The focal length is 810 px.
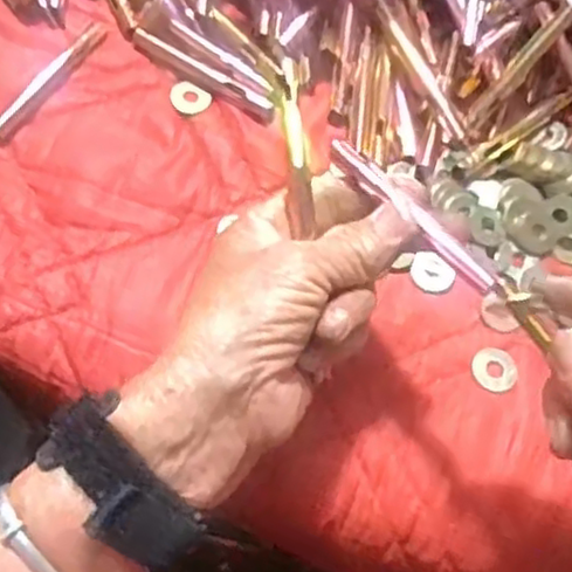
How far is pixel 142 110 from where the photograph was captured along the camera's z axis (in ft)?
1.415

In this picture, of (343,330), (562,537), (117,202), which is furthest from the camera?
(117,202)

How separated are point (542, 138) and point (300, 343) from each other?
224mm

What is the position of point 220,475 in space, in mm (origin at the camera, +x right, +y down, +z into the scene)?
(-24, 68, 294)

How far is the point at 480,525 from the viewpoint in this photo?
14.62 inches

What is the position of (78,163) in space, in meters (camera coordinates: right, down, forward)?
(-0.108, -0.064, 0.415)

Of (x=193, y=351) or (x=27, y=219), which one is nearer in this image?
(x=193, y=351)

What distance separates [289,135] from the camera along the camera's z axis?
42.7 cm

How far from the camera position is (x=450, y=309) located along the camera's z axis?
0.408 metres

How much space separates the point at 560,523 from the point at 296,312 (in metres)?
0.169

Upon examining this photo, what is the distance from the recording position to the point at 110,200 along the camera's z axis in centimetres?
40.9

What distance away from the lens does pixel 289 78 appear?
0.436 meters

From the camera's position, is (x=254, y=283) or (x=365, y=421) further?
(x=365, y=421)

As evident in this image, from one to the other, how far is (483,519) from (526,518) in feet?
0.062

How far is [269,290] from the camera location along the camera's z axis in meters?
0.295

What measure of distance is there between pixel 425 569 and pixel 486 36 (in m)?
0.278

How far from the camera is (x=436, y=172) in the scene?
42.4 cm

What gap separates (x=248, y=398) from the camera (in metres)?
0.290

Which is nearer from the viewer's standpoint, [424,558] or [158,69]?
[424,558]

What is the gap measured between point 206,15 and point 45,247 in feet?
0.517

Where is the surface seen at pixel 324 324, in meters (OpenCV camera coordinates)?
(0.014, 0.014, 0.308)

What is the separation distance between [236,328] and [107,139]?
17.9 centimetres

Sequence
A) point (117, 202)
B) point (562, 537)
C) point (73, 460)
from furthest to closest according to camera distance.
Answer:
1. point (117, 202)
2. point (562, 537)
3. point (73, 460)
